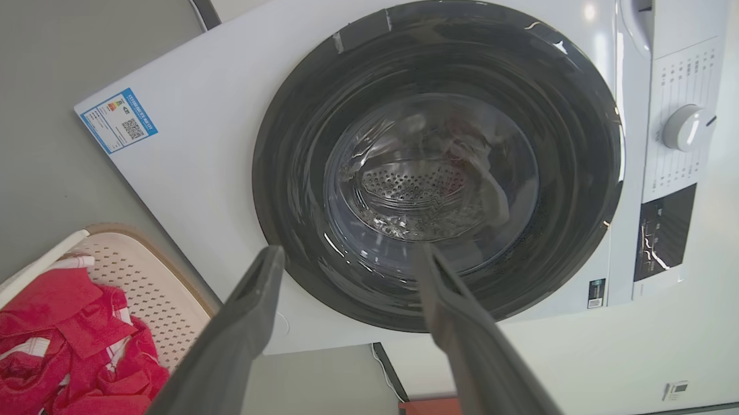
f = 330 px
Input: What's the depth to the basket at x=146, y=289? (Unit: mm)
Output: around 458 mm
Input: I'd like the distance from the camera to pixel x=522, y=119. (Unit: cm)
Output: around 42.1 cm
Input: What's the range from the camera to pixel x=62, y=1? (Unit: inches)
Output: around 20.0 in
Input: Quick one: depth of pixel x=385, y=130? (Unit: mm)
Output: around 467 mm
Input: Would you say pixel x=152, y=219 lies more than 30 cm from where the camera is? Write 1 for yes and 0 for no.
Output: 1
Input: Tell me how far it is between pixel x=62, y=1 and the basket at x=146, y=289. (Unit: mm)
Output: around 520 mm
